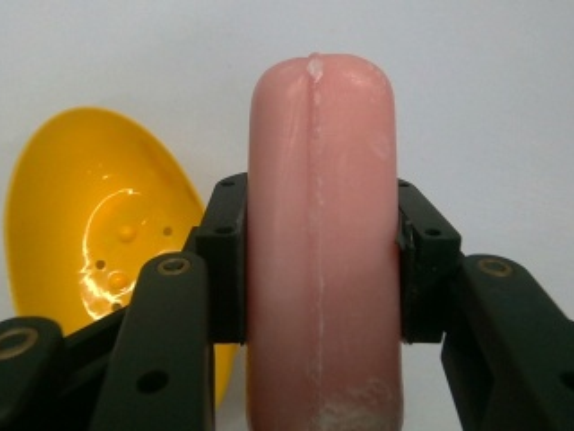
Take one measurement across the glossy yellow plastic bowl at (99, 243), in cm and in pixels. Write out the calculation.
Actual size ≈ 7.4 cm
Edges: (11, 291), (157, 140)
Apparent size = √((157 − 11)² + (291 − 140)²) = 210 px
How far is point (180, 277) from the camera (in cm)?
7.3
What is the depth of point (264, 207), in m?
0.08
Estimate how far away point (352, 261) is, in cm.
7.8
